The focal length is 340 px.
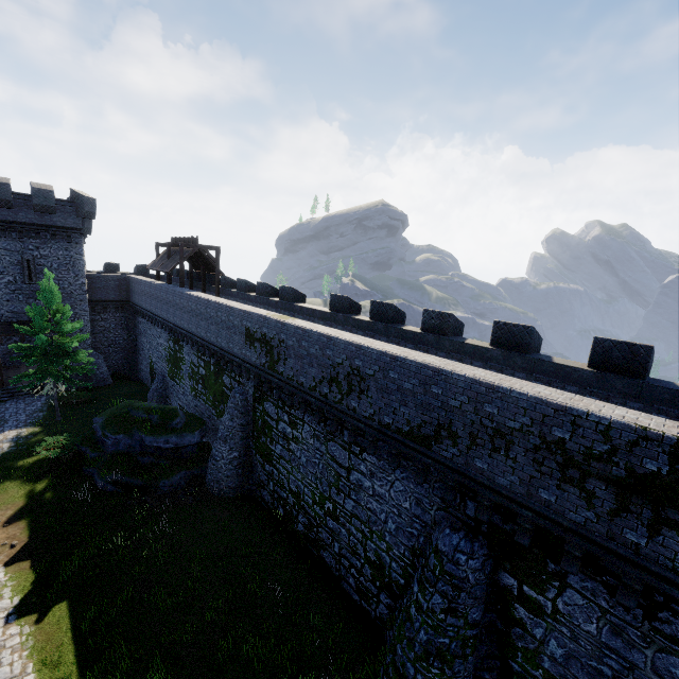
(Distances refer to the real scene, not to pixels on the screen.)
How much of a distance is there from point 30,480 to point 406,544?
2046 cm

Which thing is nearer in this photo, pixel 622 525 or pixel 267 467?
pixel 622 525

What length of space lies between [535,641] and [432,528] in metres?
3.30

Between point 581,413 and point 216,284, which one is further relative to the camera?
point 216,284

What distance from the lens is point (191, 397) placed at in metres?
25.1

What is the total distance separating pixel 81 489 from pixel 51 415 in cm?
1134

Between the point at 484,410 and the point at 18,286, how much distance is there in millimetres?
35719

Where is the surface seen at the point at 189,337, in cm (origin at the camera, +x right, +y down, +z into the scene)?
(-1039, -11, 2350)

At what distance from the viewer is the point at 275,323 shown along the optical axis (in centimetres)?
1502

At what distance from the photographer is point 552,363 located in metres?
10.8

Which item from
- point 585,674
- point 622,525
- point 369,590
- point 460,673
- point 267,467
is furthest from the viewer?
point 267,467

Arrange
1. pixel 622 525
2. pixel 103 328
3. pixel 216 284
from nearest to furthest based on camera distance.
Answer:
1. pixel 622 525
2. pixel 216 284
3. pixel 103 328

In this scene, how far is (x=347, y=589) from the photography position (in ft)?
44.9

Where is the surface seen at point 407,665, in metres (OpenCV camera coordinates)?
(1.87, 8.90, 9.27)

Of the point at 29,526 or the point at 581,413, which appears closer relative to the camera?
the point at 581,413

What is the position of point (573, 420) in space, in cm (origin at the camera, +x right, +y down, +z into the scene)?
(484, 168, 703)

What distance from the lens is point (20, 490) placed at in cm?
1773

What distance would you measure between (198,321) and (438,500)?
17.5 meters

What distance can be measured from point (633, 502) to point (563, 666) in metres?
4.93

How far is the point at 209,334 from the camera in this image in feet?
67.1

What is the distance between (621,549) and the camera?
21.6 ft

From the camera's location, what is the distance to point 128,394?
30734 millimetres

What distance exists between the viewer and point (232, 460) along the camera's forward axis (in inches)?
727
